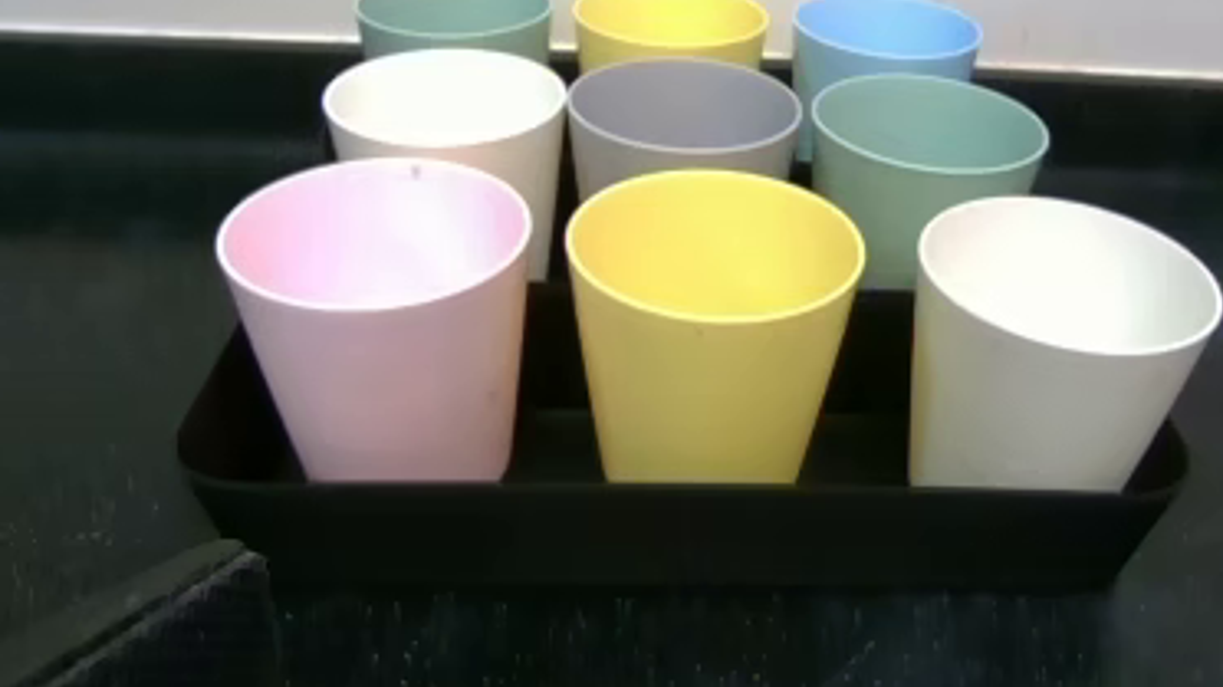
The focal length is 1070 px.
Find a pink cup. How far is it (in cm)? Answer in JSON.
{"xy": [379, 317], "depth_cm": 23.6}
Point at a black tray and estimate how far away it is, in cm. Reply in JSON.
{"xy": [682, 527], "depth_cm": 27.0}
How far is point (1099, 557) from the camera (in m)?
0.29
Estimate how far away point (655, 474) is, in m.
0.28
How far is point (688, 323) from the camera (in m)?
0.24
